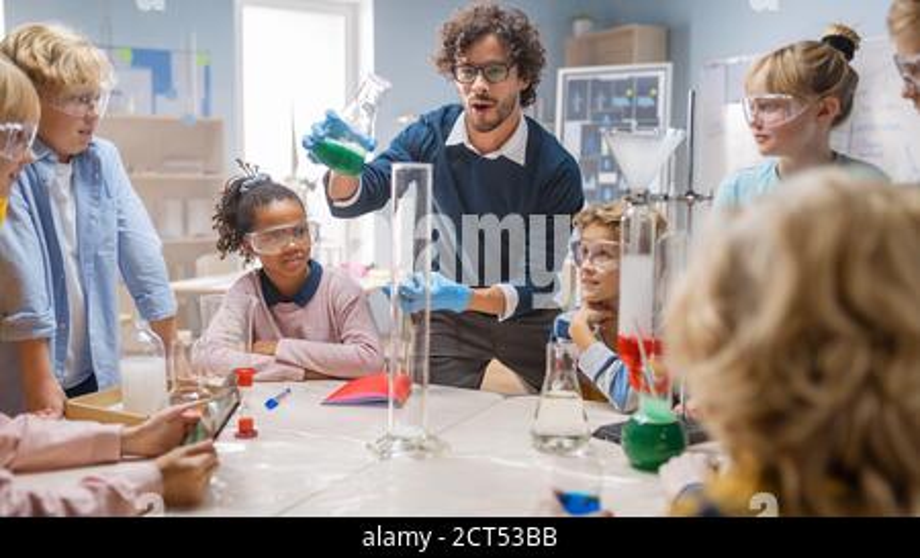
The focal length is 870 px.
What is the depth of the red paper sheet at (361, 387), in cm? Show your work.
Endpoints: (331, 392), (411, 391)
True span ~ 17.5 cm
Span in the image = sqrt((411 - 331)**2 + (392 - 391)**2) = 80 px
Distance from the camera = focal length * true span / span in the image = 870 * 17.5 / 80 = 190.3 cm
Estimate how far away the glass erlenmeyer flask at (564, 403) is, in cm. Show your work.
Endpoints: (549, 341), (571, 452)
True span ~ 20.2 cm
Span in the image = sqrt((571 - 549)**2 + (452 - 341)**2) = 113 px
Distance from the camera = focal length * true span / span in the image = 870 * 20.2 / 113 = 155.5 cm
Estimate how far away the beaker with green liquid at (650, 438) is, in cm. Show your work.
Endpoints: (652, 395), (652, 472)
True span ~ 12.6 cm
Span in the image = 472 - 395 = 77 px
Distance from the camera = focal length * true span / span in the image = 870 * 12.6 / 77 = 142.4 cm
